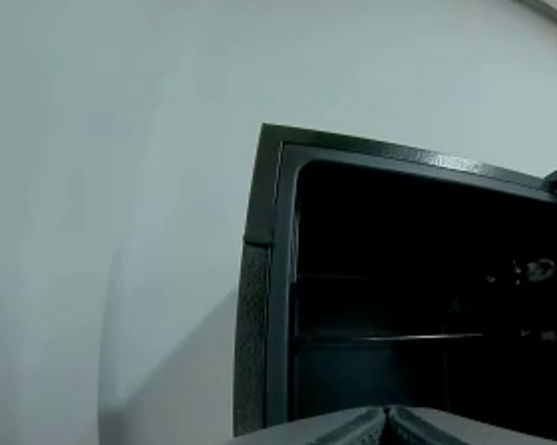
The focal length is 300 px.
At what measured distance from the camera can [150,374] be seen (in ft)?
1.816

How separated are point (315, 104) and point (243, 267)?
643 mm

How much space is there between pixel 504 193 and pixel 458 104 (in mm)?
668

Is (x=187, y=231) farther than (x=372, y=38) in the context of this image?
No

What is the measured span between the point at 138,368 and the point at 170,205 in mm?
335

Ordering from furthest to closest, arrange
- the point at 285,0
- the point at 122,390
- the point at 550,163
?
the point at 285,0 > the point at 550,163 > the point at 122,390

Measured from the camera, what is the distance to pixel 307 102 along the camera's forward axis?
2.533 feet

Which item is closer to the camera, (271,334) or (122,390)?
(271,334)

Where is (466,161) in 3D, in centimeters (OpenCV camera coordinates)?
(19.8, -7.3, 28.3)

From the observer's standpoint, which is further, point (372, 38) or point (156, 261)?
point (372, 38)

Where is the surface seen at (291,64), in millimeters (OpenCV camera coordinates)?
(16, -437, 819)

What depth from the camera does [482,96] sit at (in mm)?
789

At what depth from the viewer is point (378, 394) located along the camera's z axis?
0.463 metres

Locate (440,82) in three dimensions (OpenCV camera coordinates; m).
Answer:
(0.465, -0.454, 0.804)

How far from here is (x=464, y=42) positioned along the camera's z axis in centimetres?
88.3

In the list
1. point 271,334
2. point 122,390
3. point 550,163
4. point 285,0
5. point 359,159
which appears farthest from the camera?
point 285,0

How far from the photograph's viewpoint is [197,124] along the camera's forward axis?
75.3cm

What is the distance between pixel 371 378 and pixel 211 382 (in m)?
0.301

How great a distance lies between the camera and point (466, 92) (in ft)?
2.602

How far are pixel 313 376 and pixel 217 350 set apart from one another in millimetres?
197

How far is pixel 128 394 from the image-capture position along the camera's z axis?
0.538 metres

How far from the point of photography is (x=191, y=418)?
0.518 meters

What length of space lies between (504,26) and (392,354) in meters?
1.405
